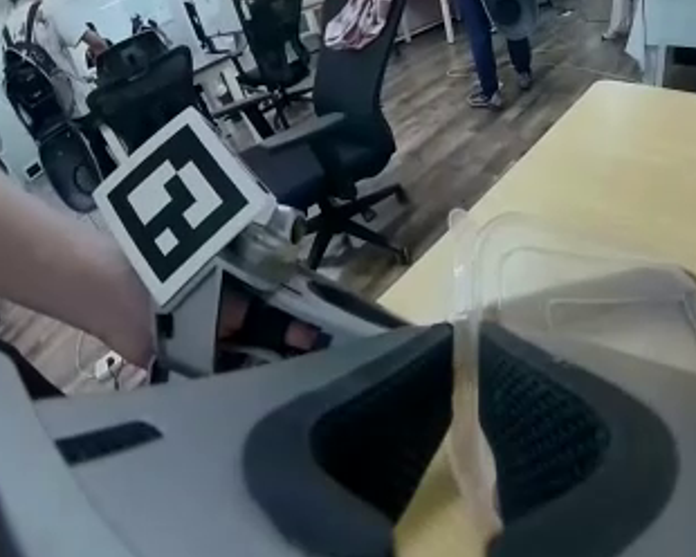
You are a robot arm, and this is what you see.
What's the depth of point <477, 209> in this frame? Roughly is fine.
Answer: 32cm.
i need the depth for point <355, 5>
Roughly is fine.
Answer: 89cm.
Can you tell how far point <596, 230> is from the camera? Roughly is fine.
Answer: 24cm.
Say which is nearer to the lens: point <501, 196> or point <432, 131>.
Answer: Point <501, 196>.
